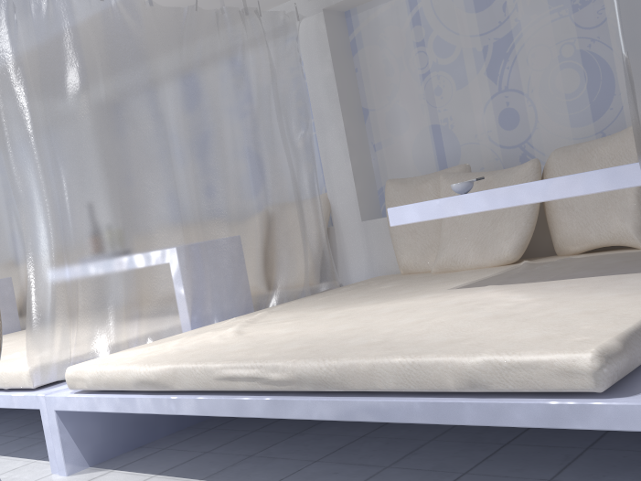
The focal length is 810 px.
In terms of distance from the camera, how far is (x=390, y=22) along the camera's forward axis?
14.4 feet

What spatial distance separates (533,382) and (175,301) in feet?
6.67

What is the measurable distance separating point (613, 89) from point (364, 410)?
2.37 m

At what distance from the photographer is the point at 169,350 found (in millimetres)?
2753

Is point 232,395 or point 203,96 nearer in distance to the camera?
point 232,395

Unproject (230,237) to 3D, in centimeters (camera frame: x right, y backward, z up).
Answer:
(-42, -379, 2)

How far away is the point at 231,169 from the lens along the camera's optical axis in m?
3.81

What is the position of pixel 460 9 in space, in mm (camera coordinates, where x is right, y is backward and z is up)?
(706, -4135, 1169)

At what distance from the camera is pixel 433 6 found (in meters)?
4.23

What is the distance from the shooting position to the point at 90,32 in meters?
3.29

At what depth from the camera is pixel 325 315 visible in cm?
300

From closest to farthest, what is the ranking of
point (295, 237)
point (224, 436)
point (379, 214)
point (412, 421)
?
point (412, 421), point (224, 436), point (295, 237), point (379, 214)

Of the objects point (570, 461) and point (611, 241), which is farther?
point (611, 241)

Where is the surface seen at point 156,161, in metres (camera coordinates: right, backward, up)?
(-0.71, -3.47, 0.34)

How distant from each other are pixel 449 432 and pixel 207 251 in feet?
5.01

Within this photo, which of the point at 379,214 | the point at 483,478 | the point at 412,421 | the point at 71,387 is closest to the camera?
the point at 412,421

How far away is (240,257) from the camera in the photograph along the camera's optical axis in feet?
12.5

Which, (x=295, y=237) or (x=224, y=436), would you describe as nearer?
(x=224, y=436)

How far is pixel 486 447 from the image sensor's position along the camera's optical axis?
245 centimetres

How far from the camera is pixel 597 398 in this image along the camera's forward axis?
65.9 inches

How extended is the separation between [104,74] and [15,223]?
92.0 inches

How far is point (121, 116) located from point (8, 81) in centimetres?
53

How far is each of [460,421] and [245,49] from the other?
260cm
